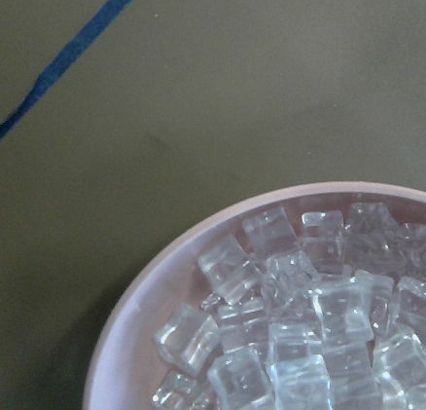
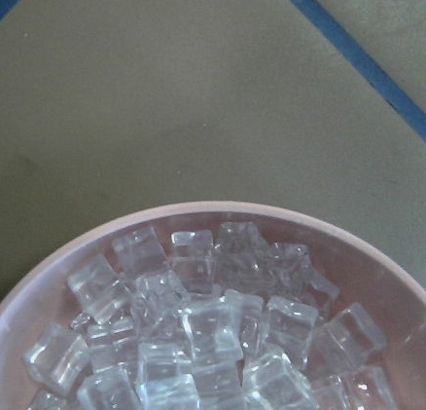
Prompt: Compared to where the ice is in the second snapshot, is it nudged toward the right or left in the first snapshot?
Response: right

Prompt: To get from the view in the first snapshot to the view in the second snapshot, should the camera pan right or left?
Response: right

